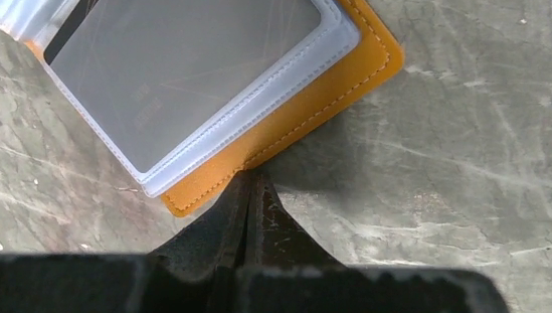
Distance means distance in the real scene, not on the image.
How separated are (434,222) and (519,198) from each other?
2.5cm

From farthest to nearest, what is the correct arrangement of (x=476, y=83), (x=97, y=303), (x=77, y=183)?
1. (x=77, y=183)
2. (x=476, y=83)
3. (x=97, y=303)

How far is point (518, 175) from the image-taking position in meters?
0.124

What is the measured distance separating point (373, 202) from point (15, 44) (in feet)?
0.473

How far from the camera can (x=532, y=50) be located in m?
0.108

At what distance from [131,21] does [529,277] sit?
147mm

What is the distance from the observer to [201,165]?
14.9cm

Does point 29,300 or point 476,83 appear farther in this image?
point 476,83

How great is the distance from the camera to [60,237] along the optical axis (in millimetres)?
206

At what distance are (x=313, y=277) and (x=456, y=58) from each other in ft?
0.327

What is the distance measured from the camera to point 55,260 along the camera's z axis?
0.034 metres

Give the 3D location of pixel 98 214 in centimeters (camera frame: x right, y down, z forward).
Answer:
(-7.8, 2.5, 19.0)

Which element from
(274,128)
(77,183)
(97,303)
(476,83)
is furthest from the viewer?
(77,183)

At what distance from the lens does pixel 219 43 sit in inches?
4.94

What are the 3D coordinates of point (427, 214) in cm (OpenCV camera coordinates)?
(4.8, 1.8, 13.9)

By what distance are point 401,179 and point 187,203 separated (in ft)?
0.253

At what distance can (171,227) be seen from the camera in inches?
7.05

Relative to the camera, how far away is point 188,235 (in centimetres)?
9.1

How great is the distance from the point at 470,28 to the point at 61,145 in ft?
0.514

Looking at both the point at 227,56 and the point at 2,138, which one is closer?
the point at 227,56

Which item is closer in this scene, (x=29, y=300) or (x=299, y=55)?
(x=29, y=300)

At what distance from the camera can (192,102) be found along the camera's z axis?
135mm

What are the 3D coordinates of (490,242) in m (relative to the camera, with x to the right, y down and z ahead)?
(0.067, 0.026, 0.137)
